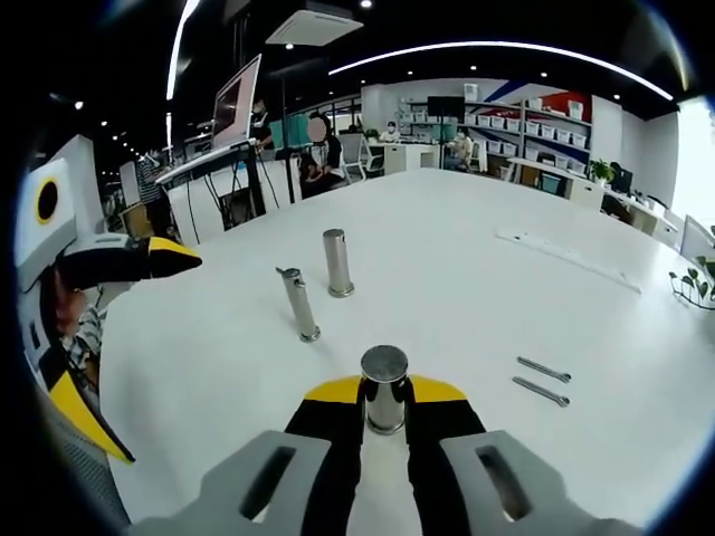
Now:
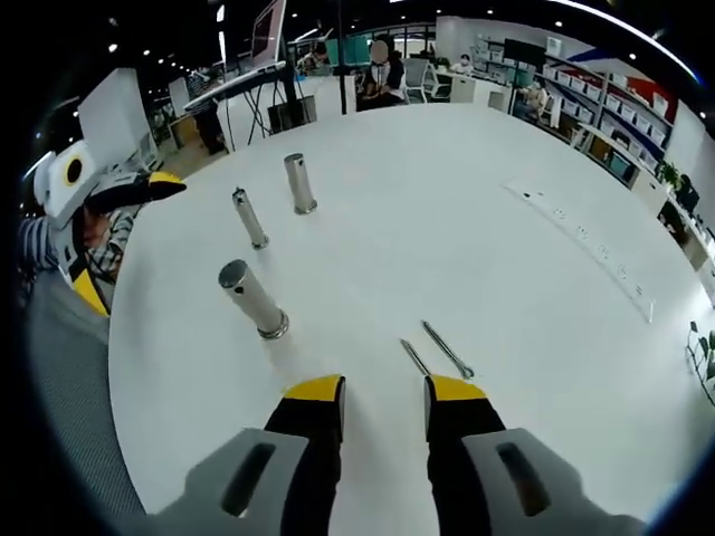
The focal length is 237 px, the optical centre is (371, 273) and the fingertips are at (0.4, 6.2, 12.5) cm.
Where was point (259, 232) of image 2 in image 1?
[311, 321]
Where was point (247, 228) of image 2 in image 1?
[296, 317]
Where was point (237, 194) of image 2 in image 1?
[290, 274]
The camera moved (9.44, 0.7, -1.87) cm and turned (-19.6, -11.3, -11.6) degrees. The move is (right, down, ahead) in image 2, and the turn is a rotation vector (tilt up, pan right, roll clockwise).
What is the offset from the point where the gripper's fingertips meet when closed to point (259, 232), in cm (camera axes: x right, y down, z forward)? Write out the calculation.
Match in image 1: (311, 321)
Lens distortion: too large to triangulate
Depth by eye ≈ 20.3 cm
Right of the camera ≈ -10.5 cm
Down from the camera ≈ -3.8 cm
Offset = (right, down, depth) − fingertips = (-10.5, -3.8, 20.3) − (0.4, 6.2, 12.5) = (-10.9, -10.0, 7.8) cm
If I closed now, would that point be between the fingertips? no
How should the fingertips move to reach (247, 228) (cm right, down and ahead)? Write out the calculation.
Match in image 1: (296, 317)
Lens distortion: too large to triangulate
Depth by eye ≈ 19.7 cm
Right of the camera ≈ -11.6 cm
Down from the camera ≈ -4.2 cm
Offset = (right, down, depth) − fingertips = (-11.6, -4.2, 19.7) − (0.4, 6.2, 12.5) = (-12.0, -10.4, 7.2) cm
If I closed now, would that point be between the fingertips? no
